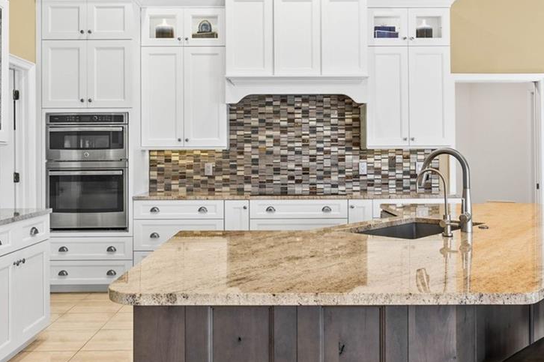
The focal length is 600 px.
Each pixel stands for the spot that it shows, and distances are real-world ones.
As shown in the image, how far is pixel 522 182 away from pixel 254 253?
5884 millimetres

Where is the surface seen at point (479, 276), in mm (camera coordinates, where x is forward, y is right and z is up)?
(1725, 600, -274)

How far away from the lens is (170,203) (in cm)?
508

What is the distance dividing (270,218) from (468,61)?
251 centimetres

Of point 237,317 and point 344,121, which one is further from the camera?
point 344,121

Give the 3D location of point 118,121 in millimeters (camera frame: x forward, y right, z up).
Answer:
(5150, -1320, 518)

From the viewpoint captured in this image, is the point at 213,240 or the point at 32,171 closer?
the point at 213,240

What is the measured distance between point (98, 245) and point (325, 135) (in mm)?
2273

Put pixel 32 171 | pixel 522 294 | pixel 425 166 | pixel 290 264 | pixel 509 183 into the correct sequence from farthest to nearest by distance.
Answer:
1. pixel 509 183
2. pixel 32 171
3. pixel 425 166
4. pixel 290 264
5. pixel 522 294

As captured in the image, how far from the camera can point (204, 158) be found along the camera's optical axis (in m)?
5.59

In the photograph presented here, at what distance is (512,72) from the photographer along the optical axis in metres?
5.72

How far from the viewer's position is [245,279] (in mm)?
1676

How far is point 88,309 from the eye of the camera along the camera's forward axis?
15.6 feet

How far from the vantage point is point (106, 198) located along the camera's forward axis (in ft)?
16.8

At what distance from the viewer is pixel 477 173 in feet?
23.5

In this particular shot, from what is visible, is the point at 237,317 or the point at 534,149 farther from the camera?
the point at 534,149

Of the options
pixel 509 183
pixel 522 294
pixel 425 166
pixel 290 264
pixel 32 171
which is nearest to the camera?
pixel 522 294

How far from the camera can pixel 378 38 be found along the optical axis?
528cm

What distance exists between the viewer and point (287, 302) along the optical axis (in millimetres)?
1513

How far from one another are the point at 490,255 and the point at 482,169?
5.38 metres

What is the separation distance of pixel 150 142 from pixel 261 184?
1.11 metres

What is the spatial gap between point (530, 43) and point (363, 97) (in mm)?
1837

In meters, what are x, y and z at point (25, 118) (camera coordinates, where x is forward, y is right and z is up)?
(4.95, -2.04, 0.52)
